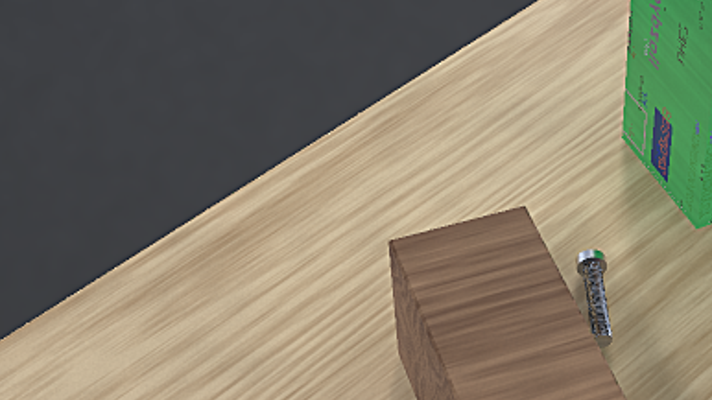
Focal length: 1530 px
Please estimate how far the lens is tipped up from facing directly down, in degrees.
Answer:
46°
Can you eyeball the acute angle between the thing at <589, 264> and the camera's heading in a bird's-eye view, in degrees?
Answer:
4°
